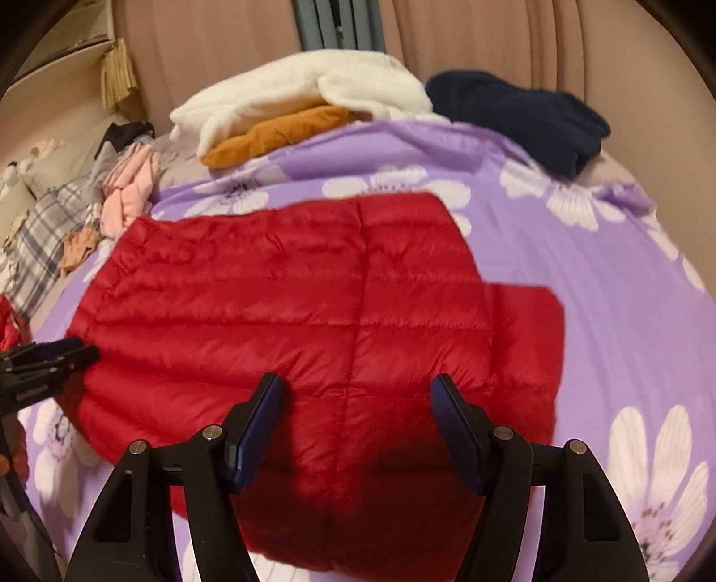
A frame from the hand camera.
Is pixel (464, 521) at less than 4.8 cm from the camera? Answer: nope
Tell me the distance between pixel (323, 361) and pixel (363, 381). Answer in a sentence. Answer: The Euclidean distance from pixel (323, 361) to pixel (363, 381) measures 2.0 cm.
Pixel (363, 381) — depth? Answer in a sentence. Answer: From the viewpoint of this photo, pixel (363, 381) is 11.8 cm away.
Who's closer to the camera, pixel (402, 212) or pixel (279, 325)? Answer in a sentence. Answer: Between pixel (279, 325) and pixel (402, 212), the nearer to the camera turns out to be pixel (279, 325).
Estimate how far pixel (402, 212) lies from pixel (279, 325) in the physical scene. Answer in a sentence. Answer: Going straight from pixel (279, 325) to pixel (402, 212) covers 11.9 cm.
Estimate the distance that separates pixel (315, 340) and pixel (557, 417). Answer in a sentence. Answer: The distance from pixel (315, 340) to pixel (557, 417) is 14.6 cm.
